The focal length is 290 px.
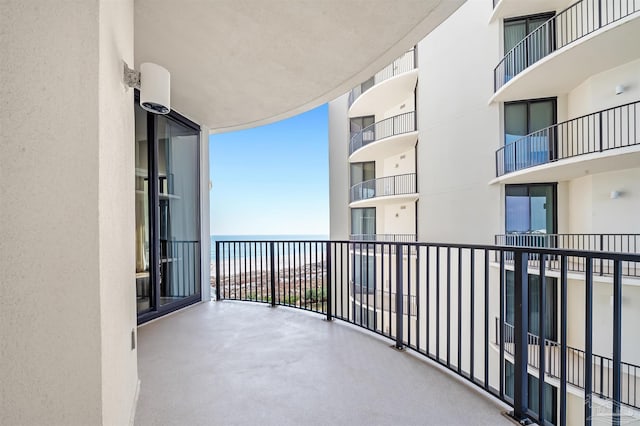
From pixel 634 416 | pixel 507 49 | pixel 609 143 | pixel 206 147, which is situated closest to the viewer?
pixel 634 416

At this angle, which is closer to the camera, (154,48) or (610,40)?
(154,48)

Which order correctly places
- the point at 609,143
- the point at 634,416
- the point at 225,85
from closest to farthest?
the point at 634,416 → the point at 225,85 → the point at 609,143

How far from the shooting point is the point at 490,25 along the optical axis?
22.1ft

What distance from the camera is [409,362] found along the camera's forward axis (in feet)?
6.77

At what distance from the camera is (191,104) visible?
359 centimetres

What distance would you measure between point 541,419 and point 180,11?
3.25 metres

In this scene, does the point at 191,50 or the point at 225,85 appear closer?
the point at 191,50

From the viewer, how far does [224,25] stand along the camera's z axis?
87.4 inches

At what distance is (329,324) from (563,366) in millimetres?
2000

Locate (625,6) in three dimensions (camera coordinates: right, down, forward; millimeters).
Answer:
(5413, -3659, 5074)

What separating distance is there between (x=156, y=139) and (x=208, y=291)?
220 cm

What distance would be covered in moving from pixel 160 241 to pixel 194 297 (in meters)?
1.02

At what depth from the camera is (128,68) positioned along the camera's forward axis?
1.48 meters

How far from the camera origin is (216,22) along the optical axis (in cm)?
219

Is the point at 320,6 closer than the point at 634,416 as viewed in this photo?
No

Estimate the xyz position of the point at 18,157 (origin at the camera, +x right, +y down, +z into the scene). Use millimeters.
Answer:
(-901, -166, 856)

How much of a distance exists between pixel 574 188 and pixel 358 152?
614 centimetres

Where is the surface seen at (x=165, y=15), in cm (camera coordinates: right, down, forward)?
(-113, -144, 209)

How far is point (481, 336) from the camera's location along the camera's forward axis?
6426 mm

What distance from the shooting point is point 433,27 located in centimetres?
227

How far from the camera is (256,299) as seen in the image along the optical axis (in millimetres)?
4059

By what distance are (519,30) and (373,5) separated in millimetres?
6785
